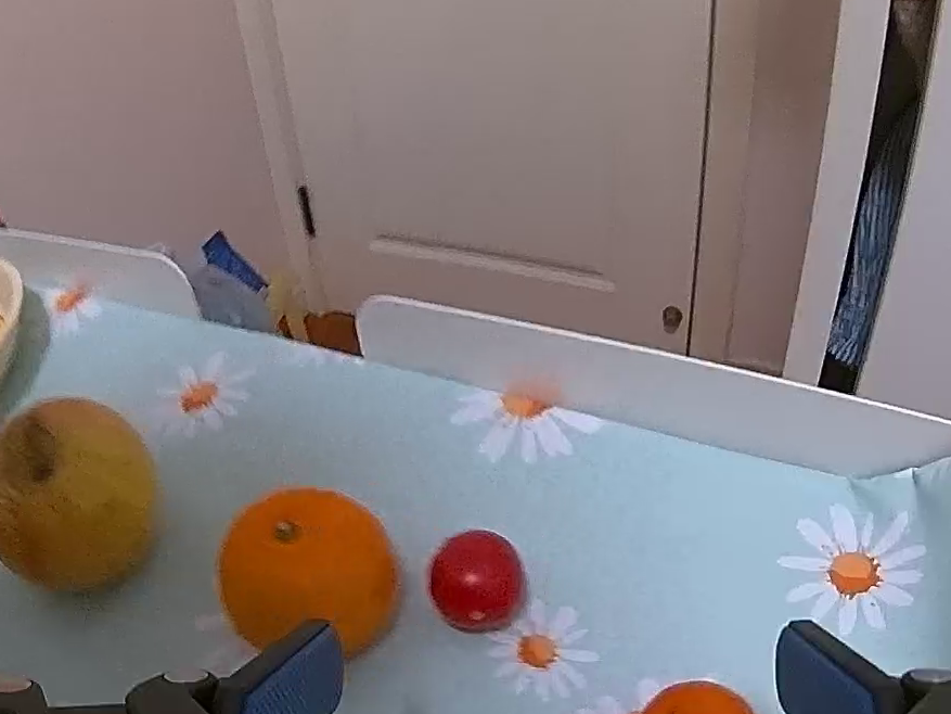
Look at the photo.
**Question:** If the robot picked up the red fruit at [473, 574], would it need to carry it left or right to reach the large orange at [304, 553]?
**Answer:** Left.

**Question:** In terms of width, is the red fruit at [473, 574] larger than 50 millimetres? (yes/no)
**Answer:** No.

